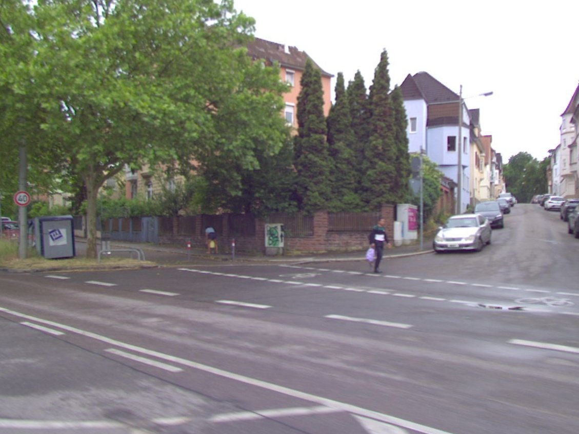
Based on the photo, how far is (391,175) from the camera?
22.3 metres

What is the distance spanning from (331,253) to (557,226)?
55.3 feet

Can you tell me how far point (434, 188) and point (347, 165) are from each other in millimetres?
7811

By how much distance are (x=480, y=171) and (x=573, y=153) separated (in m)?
11.6

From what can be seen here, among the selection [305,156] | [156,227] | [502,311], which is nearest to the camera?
[502,311]

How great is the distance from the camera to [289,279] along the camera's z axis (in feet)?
47.0

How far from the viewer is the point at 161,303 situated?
34.2 ft

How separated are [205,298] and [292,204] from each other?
39.7ft

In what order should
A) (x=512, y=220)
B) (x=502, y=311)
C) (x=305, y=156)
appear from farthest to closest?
(x=512, y=220), (x=305, y=156), (x=502, y=311)

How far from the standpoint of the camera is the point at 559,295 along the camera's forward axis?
35.4ft

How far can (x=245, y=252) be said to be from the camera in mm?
23892

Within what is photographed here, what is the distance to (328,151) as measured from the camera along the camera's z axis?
22741mm

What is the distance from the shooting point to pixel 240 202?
2451 centimetres

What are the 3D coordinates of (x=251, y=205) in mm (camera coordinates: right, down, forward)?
(-1721, -532, 23358)

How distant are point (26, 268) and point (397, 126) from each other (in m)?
16.8

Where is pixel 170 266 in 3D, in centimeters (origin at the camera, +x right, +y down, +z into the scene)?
(-427, 173, 1846)

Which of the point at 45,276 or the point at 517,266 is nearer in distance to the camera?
the point at 517,266

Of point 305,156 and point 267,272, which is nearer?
point 267,272

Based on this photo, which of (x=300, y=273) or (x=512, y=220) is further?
(x=512, y=220)

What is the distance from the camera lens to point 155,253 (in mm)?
26758

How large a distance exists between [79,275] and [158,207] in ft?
67.1

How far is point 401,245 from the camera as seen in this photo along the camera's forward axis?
886 inches

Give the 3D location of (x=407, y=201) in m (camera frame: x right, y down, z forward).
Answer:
(5.83, -0.76, 24.96)
